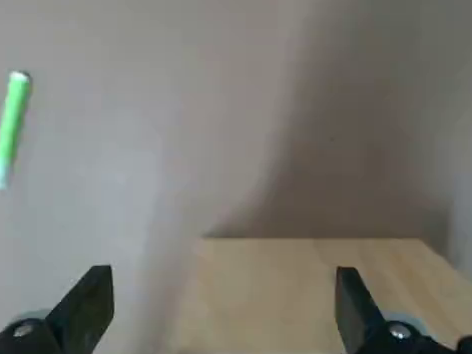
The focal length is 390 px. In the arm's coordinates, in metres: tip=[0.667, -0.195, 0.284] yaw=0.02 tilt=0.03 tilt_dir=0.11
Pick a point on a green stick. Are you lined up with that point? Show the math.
Green stick: pixel (11, 130)
Where the gripper would land: (236, 163)
Gap right in the picture ≈ -0.239 m
Gap up in the picture ≈ 0.038 m
Picture right, in the arm's axes = (cos(yaw), sin(yaw)) = (cos(0.02), sin(0.02)) = (1.000, 0.020)
Picture up, in the arm's axes = (-sin(yaw), cos(yaw)) = (-0.020, 1.000)
Move = gap right × picture right + gap up × picture up = -0.239 × (1.000, 0.020) + 0.038 × (-0.020, 1.000) = (-0.240, 0.033) m
New position = tip + move = (0.667, -0.195) + (-0.240, 0.033) = (0.427, -0.162) m
Length of the move = √((-0.240)² + 0.033²) = 0.242 m
Lined up (within 0.02 m)? 0.242 ≥ 0.02, so no
